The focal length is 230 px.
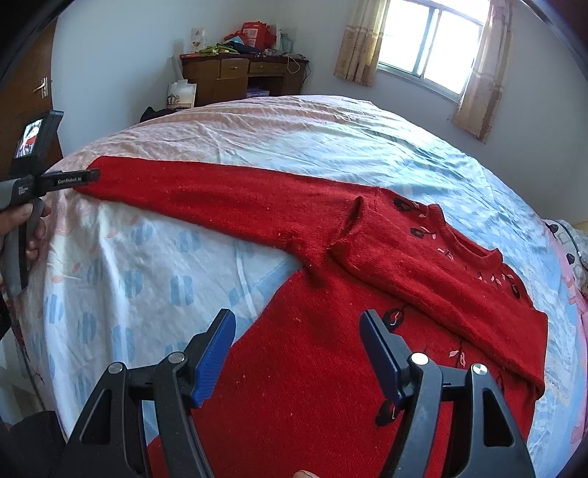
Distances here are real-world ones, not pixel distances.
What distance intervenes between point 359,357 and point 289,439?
0.261ft

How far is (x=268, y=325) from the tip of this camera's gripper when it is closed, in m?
0.041

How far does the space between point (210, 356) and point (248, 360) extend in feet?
0.232

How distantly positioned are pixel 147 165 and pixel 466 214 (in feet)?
1.924

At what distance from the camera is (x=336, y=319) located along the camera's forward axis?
0.170m

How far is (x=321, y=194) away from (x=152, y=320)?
24.0 centimetres

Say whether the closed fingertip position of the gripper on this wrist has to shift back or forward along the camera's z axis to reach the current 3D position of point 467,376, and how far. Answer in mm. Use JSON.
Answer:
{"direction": "back", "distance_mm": 70}

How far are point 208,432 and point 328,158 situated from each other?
1.370 ft

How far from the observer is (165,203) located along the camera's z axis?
225 millimetres

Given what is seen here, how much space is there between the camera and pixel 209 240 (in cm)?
21.3

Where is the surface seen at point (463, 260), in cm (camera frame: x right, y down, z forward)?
(24.1, 0.9, 26.0)

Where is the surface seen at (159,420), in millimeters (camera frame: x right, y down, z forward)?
(-38, 47, 42)

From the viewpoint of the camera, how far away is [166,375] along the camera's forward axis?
60 millimetres

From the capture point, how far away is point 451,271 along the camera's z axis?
230 mm

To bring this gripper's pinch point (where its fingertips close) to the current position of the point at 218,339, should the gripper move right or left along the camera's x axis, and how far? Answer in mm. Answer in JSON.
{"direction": "left", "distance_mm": 35}

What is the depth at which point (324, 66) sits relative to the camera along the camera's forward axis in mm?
1703

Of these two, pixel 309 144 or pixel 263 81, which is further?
pixel 263 81

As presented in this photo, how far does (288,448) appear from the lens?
0.342ft

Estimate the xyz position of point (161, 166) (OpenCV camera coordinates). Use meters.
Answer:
(-0.201, -0.129, 0.276)

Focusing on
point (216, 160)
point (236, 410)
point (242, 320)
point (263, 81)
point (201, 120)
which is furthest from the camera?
point (263, 81)

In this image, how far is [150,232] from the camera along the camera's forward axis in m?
0.203

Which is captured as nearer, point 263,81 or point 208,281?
point 208,281

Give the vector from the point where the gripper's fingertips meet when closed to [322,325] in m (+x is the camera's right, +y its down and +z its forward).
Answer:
(0.019, 0.018, 0.036)

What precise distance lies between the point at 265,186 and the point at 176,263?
151mm

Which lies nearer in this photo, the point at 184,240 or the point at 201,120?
the point at 184,240

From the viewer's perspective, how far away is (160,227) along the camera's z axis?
0.688ft

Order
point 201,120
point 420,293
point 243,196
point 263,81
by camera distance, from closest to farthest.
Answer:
point 420,293
point 243,196
point 201,120
point 263,81
